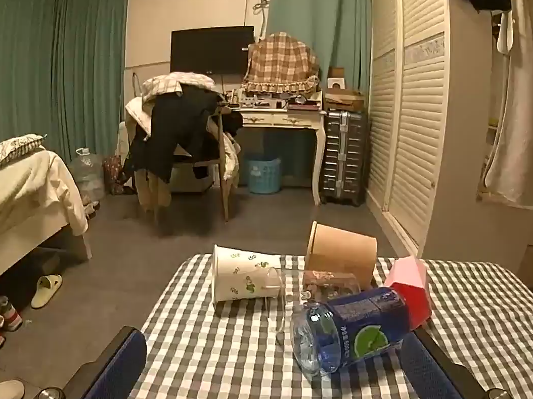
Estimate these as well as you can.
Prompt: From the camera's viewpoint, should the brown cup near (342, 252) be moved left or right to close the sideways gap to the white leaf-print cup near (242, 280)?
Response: left

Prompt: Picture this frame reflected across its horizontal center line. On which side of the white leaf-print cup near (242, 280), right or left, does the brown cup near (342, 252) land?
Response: right

